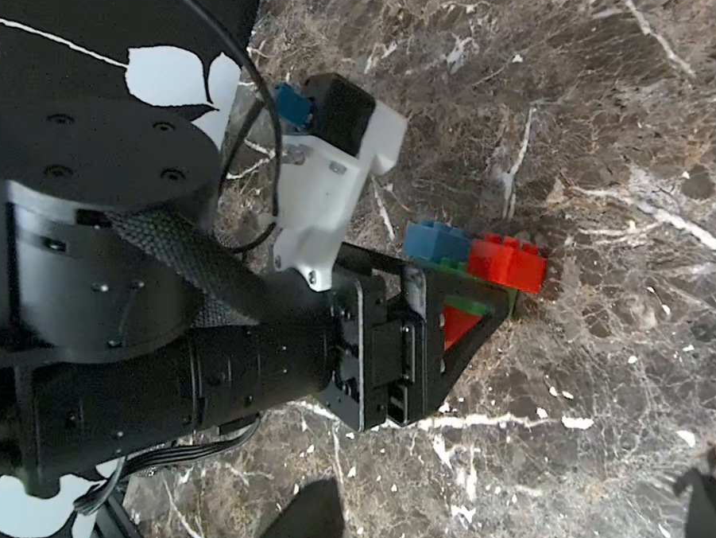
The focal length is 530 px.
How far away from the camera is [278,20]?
2.176ft

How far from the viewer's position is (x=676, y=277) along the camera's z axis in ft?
0.775

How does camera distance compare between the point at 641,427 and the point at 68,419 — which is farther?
the point at 641,427

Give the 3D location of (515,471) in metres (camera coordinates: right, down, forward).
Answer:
(0.089, 0.105, 0.300)

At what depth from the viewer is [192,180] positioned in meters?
0.186

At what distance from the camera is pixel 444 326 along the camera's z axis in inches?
11.06

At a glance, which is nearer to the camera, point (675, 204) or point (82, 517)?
point (675, 204)

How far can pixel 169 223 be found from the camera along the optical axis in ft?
0.579

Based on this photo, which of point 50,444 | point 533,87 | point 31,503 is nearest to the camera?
point 50,444

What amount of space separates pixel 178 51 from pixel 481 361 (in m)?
0.589

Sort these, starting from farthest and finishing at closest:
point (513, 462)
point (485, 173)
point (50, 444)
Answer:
point (485, 173)
point (513, 462)
point (50, 444)

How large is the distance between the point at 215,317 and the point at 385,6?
35.8cm

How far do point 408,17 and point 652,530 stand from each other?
39.8cm

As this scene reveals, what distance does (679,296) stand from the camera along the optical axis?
23.4 cm

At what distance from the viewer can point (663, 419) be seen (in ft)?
0.770

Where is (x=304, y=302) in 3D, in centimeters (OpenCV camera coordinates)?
(-2.0, 1.3, 25.9)

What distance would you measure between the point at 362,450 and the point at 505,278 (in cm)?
17.7

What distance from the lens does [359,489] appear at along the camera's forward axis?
40.1 cm

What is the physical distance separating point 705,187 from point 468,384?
0.585 ft

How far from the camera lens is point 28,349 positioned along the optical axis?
0.199 metres

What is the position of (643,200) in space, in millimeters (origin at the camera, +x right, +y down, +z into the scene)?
(151, -33, 255)

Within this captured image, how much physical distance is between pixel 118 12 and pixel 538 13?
0.545m

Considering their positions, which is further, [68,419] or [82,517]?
[82,517]
